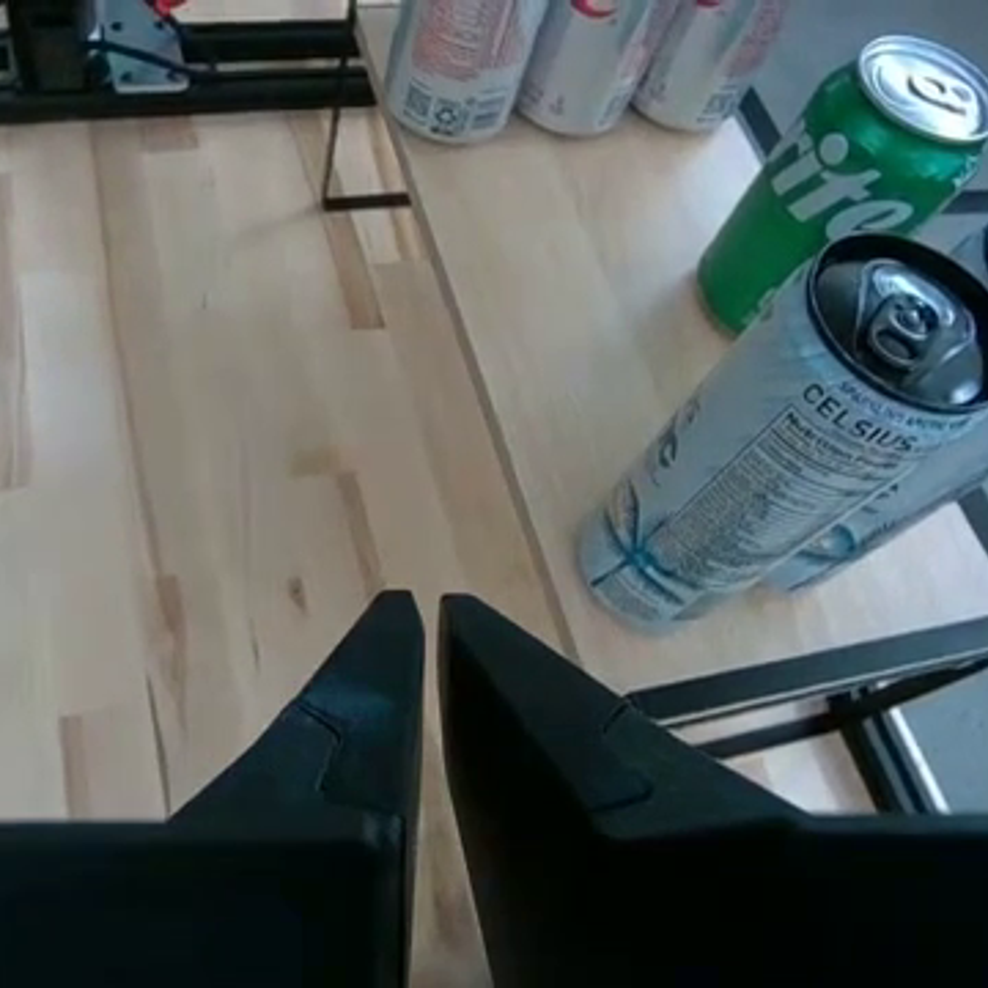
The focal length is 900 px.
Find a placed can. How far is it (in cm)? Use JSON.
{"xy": [871, 369], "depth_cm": 20.9}
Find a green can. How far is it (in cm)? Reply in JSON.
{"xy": [876, 155], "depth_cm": 31.4}
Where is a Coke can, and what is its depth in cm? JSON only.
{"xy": [596, 45], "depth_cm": 40.8}
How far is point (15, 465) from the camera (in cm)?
48.9
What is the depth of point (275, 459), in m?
0.51
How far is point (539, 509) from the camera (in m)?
0.35
